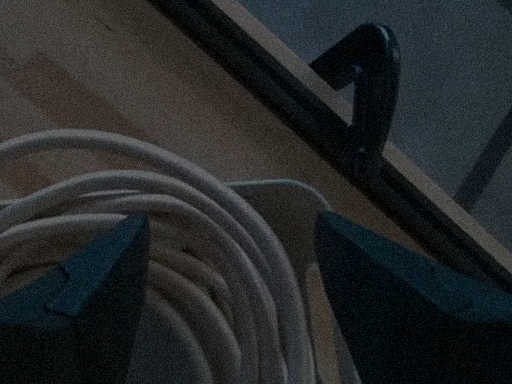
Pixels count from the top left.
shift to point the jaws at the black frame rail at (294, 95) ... 4.9 cm right; 0.3 cm up
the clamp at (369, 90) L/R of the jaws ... Right
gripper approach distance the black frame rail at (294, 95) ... 16.1 cm
